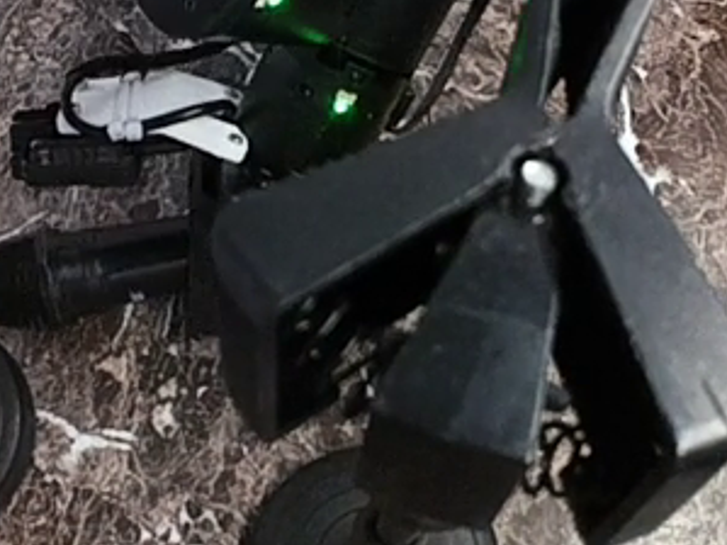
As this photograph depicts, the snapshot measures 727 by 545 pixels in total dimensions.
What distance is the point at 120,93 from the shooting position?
308 mm

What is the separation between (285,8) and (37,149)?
12.9 cm

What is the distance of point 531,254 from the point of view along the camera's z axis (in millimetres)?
75

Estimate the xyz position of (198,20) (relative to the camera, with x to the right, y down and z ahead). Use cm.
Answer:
(-4.8, -7.1, 22.8)

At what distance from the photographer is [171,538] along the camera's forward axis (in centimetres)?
36.2

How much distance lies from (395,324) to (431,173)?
0.049ft

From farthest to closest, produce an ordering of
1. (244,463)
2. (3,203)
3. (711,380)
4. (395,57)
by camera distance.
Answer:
(3,203), (244,463), (395,57), (711,380)

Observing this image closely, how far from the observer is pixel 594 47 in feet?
0.346

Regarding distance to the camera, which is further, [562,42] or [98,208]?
[98,208]

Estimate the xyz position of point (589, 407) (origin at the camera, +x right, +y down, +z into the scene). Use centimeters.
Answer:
(2.1, 1.3, 7.4)

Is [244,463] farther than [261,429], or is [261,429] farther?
[244,463]

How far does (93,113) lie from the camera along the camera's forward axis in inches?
12.03

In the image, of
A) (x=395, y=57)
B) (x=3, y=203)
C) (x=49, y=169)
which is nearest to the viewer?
(x=395, y=57)

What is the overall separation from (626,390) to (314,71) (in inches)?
8.99

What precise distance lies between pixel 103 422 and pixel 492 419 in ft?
1.148

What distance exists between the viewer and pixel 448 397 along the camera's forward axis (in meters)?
0.066

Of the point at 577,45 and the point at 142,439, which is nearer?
the point at 577,45

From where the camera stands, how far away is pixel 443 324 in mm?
70

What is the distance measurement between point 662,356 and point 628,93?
441 mm

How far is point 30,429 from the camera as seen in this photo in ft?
1.230

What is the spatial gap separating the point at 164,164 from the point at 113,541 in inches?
7.83

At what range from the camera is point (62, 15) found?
19.10 inches

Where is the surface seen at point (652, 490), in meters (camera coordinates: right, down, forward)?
(0.024, 0.019, 0.067)
